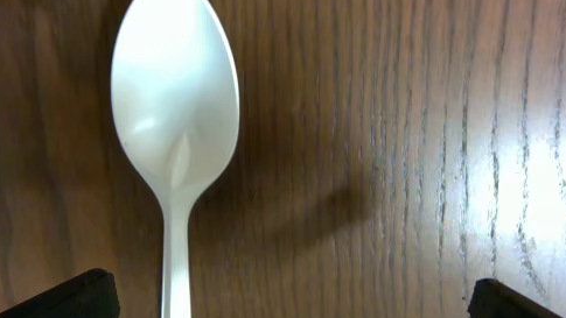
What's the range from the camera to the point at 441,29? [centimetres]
10.9

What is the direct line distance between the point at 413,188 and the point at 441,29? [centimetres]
4.9

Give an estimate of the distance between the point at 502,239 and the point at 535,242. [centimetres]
1.1

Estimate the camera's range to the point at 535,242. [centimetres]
12.5

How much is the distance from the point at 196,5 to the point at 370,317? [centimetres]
11.9

